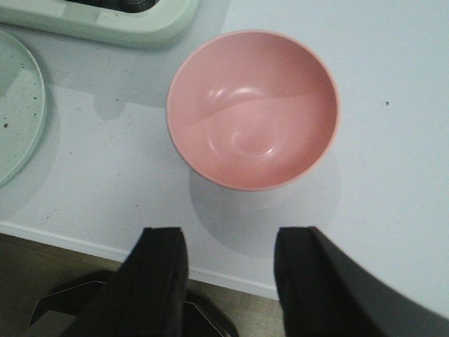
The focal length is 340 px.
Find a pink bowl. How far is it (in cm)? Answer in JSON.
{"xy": [253, 114], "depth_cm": 31.7}
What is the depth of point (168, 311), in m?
0.081
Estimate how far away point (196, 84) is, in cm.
29.5
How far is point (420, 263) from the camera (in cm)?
28.8
